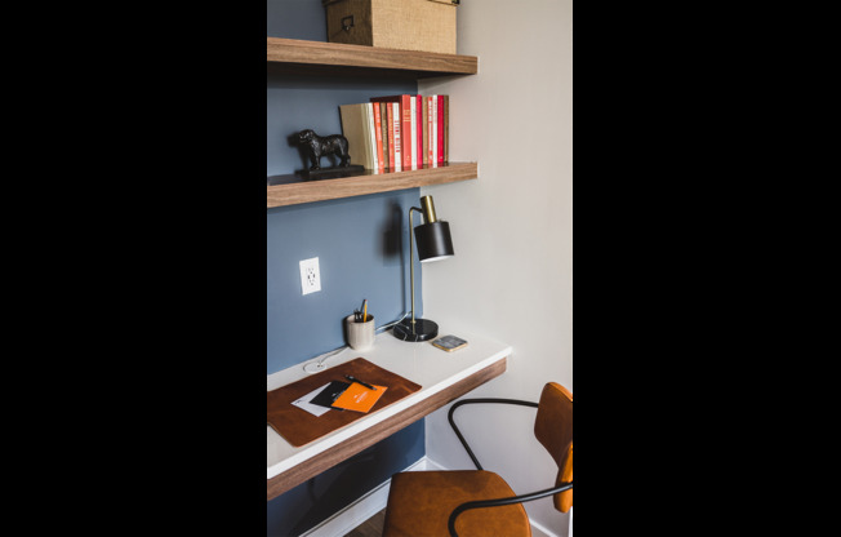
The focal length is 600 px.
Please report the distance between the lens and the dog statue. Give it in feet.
5.5
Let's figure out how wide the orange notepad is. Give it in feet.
0.3
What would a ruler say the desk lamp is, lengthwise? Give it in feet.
1.5
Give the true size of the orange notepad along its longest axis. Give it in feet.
0.5
